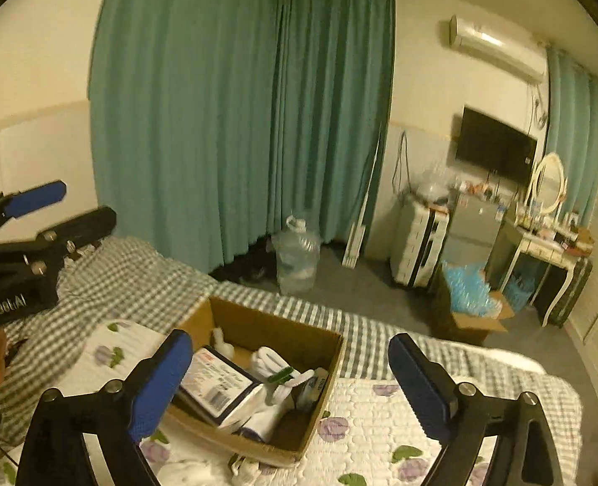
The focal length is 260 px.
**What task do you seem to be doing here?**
I seem to be putting items into an open box on the bed or taking them out of it.

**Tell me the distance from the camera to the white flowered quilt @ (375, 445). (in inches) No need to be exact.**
11 inches

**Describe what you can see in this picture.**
An open cardboard box of assorted items sits on a bed in front of dark gripper jaws, with long curtains, a large clear plastic bottle, a suitcase, a wall-mounted screen and a dressing table with a mirror in the room behind.

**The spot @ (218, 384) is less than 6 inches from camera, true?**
no

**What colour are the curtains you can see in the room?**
Teal green

